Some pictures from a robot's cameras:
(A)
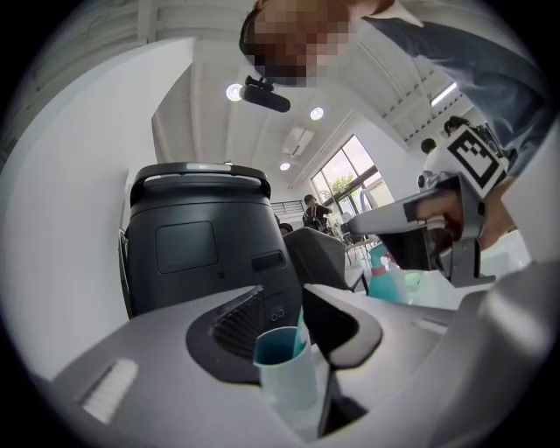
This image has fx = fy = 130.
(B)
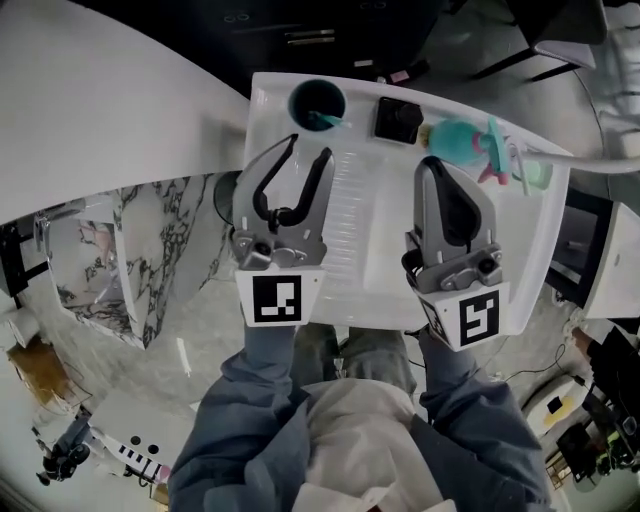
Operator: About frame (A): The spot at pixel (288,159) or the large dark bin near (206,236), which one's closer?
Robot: the large dark bin near (206,236)
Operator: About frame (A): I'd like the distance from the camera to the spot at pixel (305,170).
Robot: 6.30m
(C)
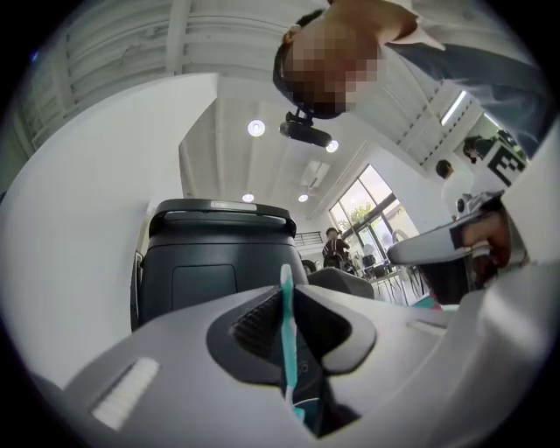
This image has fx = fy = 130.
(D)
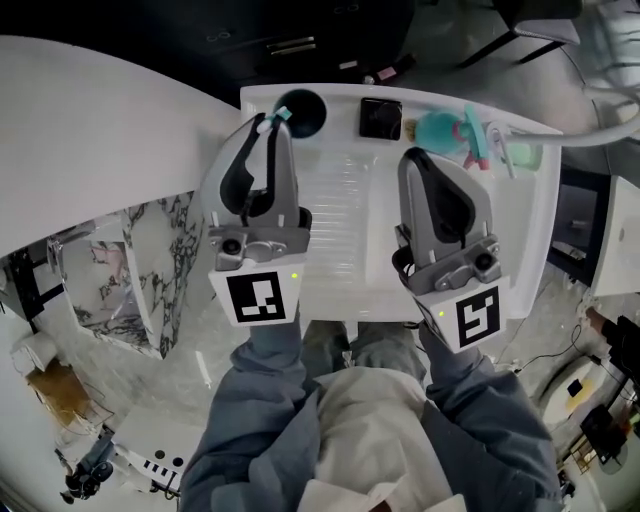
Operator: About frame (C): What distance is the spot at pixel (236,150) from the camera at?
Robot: 4.80m
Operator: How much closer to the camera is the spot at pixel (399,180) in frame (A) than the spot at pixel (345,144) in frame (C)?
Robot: 1.49m
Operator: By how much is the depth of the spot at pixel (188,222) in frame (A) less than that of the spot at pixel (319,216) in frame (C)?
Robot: 7.11m
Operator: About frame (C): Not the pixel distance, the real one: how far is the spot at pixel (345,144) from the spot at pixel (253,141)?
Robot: 3.66m
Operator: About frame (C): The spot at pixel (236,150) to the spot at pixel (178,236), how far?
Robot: 5.59m
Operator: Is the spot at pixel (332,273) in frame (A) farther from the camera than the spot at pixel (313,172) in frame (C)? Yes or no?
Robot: no
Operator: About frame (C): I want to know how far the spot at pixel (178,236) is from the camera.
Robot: 0.30m
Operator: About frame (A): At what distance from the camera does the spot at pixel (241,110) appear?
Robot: 3.83m
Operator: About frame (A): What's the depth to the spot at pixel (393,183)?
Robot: 3.32m
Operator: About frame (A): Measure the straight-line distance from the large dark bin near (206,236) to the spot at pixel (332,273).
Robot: 0.60m
